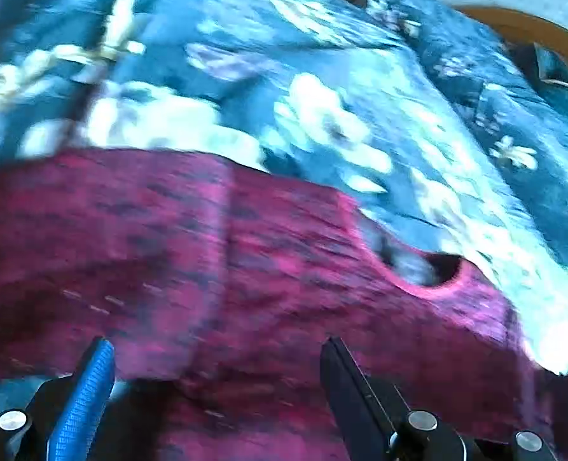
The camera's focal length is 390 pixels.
the surface at (x=307, y=67) range from camera: 19.9 inches
the surface at (x=440, y=256) range from camera: 15.9 inches
the surface at (x=9, y=343) range from camera: 5.6 inches
the surface at (x=92, y=117) range from camera: 10.2 inches
the surface at (x=548, y=246) range from camera: 34.1 inches
the surface at (x=154, y=212) range from camera: 8.8 inches
measured depth of the surface at (x=240, y=6): 21.1 inches
